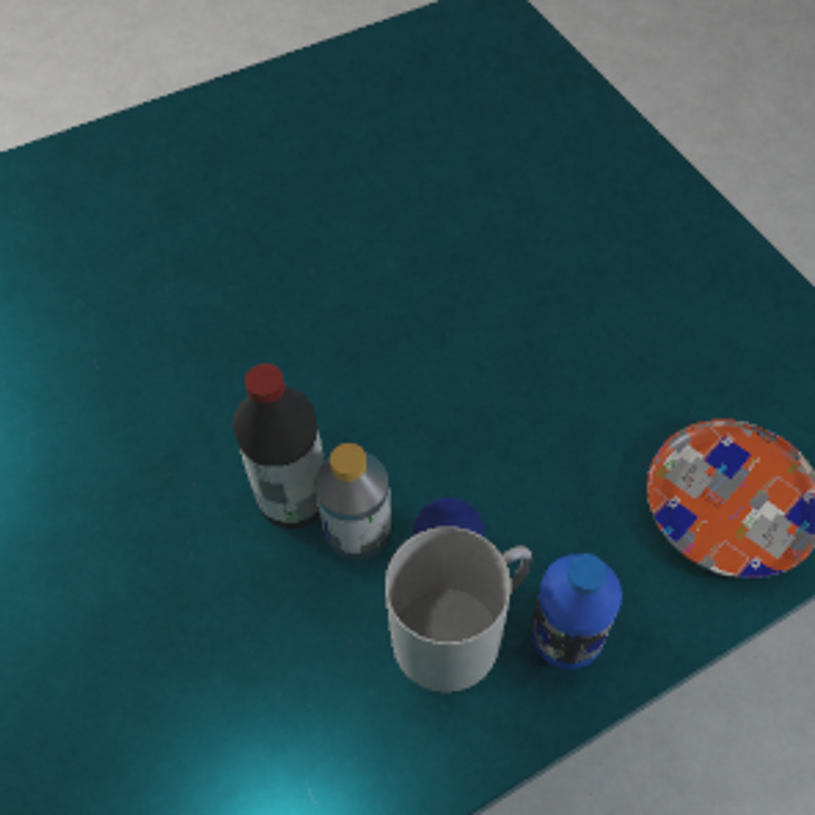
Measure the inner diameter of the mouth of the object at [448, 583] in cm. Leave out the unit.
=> 9.6
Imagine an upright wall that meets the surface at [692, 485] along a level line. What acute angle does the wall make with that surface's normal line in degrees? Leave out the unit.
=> 0
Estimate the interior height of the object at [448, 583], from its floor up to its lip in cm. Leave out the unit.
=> 12.5
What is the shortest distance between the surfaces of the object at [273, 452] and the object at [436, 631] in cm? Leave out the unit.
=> 12.2
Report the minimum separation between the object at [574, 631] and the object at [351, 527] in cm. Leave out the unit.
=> 15.4
